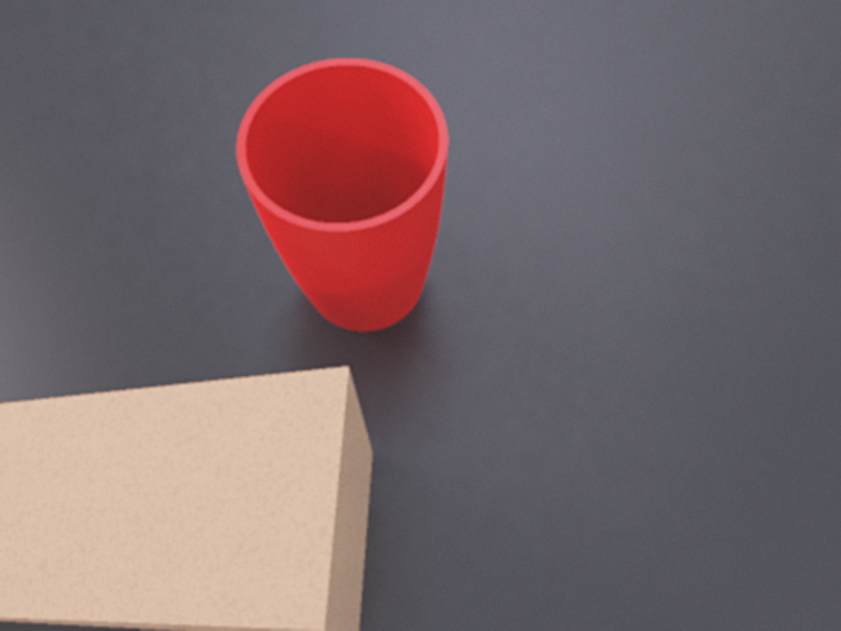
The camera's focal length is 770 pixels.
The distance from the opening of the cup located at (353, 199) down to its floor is 0.076 m.
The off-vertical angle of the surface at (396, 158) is 5 deg.
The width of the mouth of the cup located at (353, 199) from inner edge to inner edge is 0.054 m.
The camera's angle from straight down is 24 deg.
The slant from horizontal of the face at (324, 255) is 88 deg.
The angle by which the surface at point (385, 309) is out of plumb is 8 deg.
